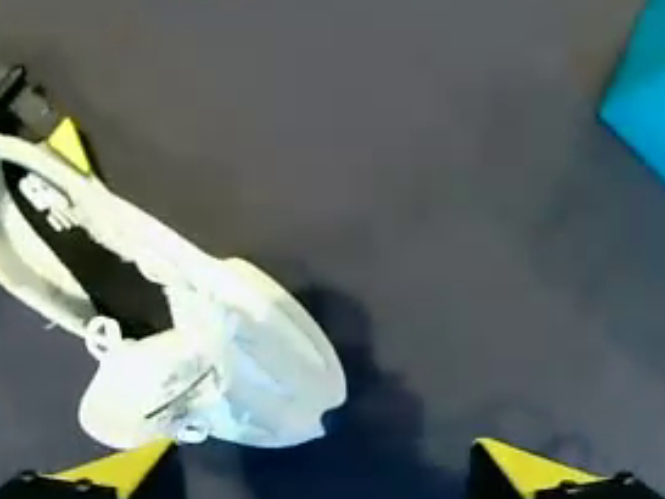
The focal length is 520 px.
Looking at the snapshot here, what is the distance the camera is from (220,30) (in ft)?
1.164

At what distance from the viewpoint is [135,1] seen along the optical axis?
0.350 m

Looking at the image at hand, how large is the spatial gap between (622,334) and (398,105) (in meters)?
0.258

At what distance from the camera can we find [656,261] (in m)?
0.378

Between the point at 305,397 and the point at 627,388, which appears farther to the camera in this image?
the point at 627,388

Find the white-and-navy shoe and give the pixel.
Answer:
(137, 281)

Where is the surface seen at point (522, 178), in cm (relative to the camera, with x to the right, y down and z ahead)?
(14.4, -5.4, 36.9)

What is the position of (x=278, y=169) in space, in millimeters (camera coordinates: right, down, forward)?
(-37, -56, 351)

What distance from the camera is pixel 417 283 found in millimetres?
354

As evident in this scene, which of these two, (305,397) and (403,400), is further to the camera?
(403,400)

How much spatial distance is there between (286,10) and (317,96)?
0.076 m

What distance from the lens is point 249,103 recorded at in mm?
352

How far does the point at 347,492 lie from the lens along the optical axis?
1.107 feet

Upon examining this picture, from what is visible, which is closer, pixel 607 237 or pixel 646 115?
pixel 646 115

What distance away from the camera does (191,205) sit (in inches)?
13.49

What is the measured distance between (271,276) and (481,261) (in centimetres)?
15.0

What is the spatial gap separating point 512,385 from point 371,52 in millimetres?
271

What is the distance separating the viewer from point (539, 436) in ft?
1.167
